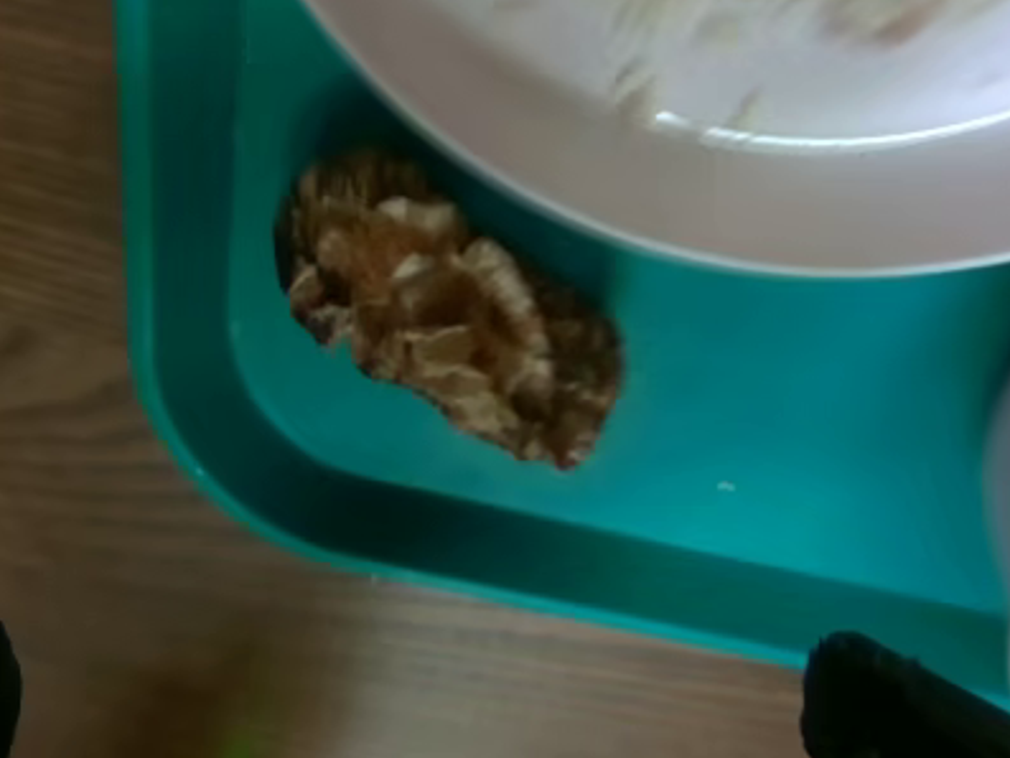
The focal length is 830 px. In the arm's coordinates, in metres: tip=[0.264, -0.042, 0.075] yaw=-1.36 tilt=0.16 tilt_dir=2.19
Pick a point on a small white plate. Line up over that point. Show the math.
Small white plate: at (990, 141)
Going straight down, the gripper lands at: (459, 400)
Error right in the picture ≈ 0.079 m
Error up in the picture ≈ 0.045 m
Picture right, in the arm's axes = (cos(yaw), sin(yaw)) = (cos(-1.36), sin(-1.36)) = (0.209, -0.978)
Picture up, in the arm's axes = (-sin(yaw), cos(yaw)) = (0.978, 0.209)
Move = error right × picture right + error up × picture up = 0.079 × (0.209, -0.978) + 0.045 × (0.978, 0.209) = (0.061, -0.068) m
Goal = tip + move = (0.264, -0.042) + (0.061, -0.068) = (0.325, -0.110) m
Distance to move = √(0.061² + (-0.068)²) = 0.091 m
Lined up to begin with (within 0.02 m)? 0.091 ≥ 0.02, so no
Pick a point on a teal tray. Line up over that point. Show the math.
Teal tray: at (764, 520)
Going straight down, the gripper lands at: (459, 400)
Error right in the picture ≈ 0.064 m
Error up in the picture ≈ -0.038 m
Picture right, in the arm's axes = (cos(yaw), sin(yaw)) = (cos(-1.36), sin(-1.36)) = (0.209, -0.978)
Picture up, in the arm's axes = (-sin(yaw), cos(yaw)) = (0.978, 0.209)
Move = error right × picture right + error up × picture up = 0.064 × (0.209, -0.978) + (-0.038) × (0.978, 0.209) = (-0.024, -0.071) m
Goal = tip + move = (0.264, -0.042) + (-0.024, -0.071) = (0.240, -0.113) m
Distance to move = √((-0.024)² + (-0.071)²) = 0.075 m
Lined up to begin with (within 0.02 m)? 0.075 ≥ 0.02, so no
